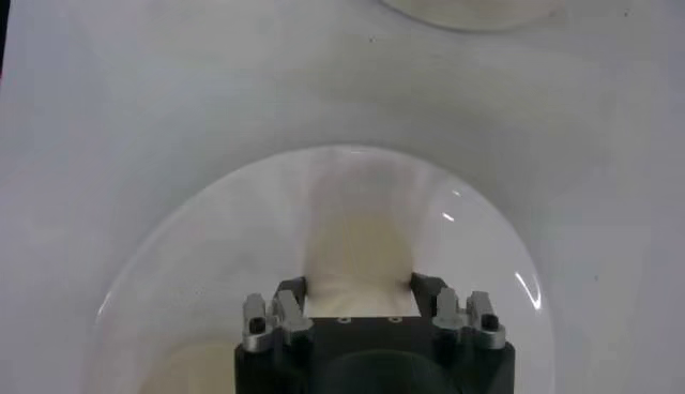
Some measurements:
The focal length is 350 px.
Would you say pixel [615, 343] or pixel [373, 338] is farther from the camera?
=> pixel [615, 343]
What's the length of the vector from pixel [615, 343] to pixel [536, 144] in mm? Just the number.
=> 189
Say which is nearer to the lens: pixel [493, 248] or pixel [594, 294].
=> pixel [493, 248]
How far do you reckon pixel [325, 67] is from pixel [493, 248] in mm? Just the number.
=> 176
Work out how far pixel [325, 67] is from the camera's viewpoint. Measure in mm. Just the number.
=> 246
